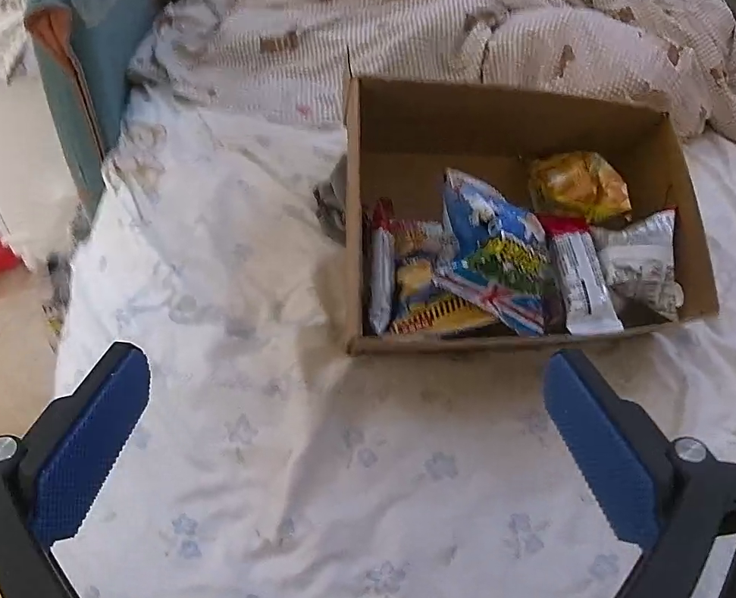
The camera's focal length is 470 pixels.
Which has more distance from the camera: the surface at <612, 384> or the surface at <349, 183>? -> The surface at <612, 384>
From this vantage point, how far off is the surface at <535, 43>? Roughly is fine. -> 51 centimeters
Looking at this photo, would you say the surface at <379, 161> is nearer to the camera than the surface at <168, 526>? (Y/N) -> N
